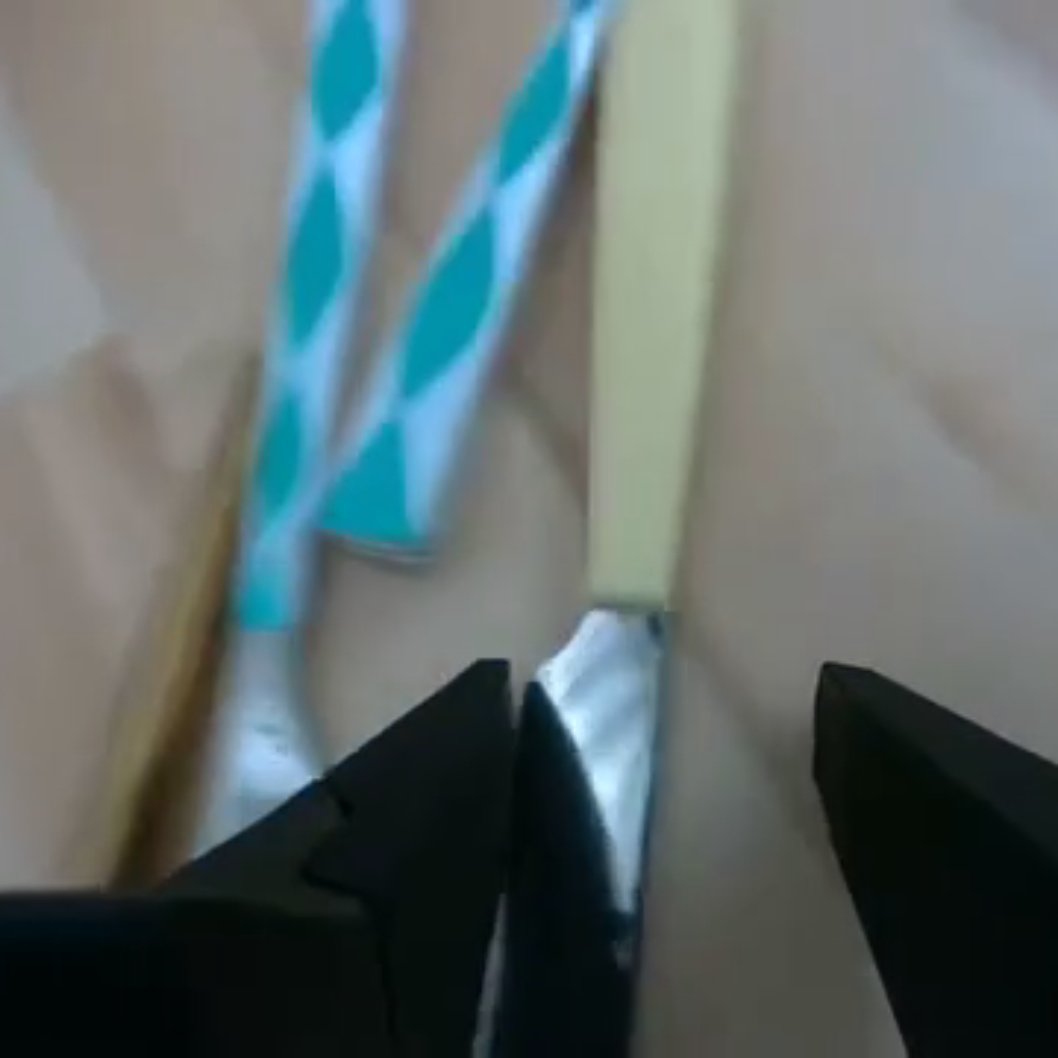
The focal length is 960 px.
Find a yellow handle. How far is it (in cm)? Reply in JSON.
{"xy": [665, 151], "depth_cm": 10.7}
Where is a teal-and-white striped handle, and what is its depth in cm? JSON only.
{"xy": [307, 386], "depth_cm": 10.0}
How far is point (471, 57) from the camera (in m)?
0.12
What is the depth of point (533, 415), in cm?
9.9
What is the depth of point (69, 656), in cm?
9.4
